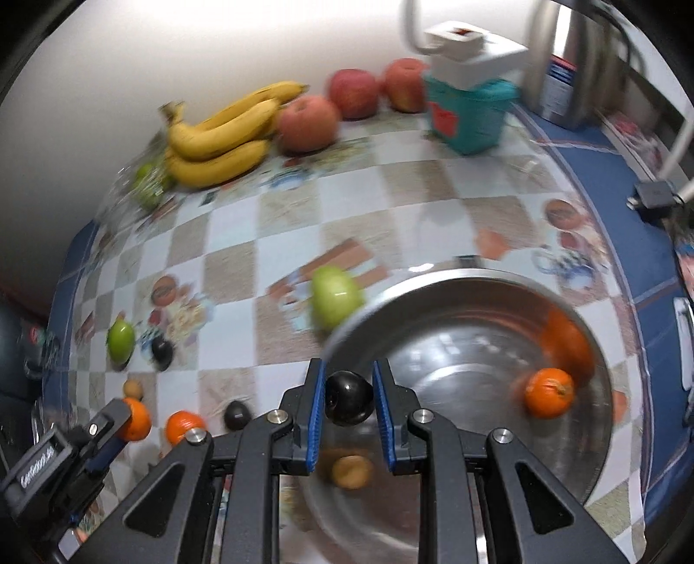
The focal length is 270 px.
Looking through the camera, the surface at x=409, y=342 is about 189 mm away.
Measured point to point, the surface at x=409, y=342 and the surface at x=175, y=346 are 232 mm apart.
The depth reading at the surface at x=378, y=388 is 98 mm.
